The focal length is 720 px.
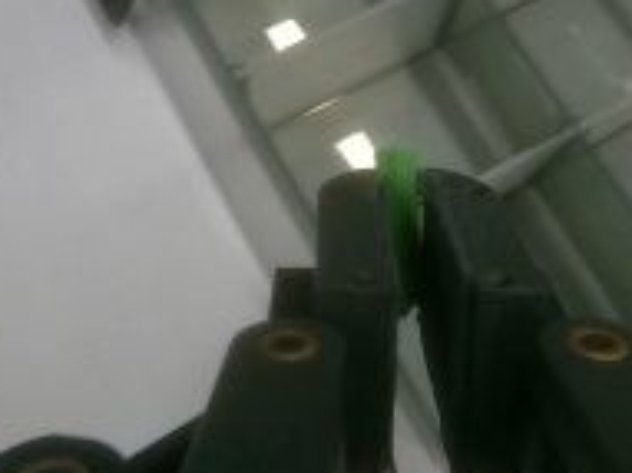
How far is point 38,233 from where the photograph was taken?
0.193 m

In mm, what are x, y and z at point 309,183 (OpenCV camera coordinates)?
(-2, -15, 198)

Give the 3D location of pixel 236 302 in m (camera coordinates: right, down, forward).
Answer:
(-0.021, 0.017, 0.191)

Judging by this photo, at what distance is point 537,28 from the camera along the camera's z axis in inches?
8.30

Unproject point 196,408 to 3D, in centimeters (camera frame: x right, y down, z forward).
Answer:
(-3.0, 4.3, 18.6)

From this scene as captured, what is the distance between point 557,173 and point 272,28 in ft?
0.298

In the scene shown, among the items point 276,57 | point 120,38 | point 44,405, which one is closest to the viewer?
point 276,57

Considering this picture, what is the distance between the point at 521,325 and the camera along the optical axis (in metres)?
0.073

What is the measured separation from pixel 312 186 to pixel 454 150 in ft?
0.137

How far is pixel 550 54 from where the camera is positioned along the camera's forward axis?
0.686 feet

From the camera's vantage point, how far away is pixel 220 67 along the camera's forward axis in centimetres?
16.2

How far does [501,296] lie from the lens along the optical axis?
0.234ft

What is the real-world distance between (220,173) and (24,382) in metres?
0.072

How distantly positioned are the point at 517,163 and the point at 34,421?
0.435ft

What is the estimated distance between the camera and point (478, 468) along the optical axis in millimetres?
78

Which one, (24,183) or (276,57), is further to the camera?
(24,183)

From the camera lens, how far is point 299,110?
0.199 m

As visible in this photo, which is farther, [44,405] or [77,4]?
[77,4]

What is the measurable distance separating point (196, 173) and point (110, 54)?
4.4 centimetres

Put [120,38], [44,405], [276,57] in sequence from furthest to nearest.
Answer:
[120,38] > [44,405] > [276,57]

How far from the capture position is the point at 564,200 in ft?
0.622
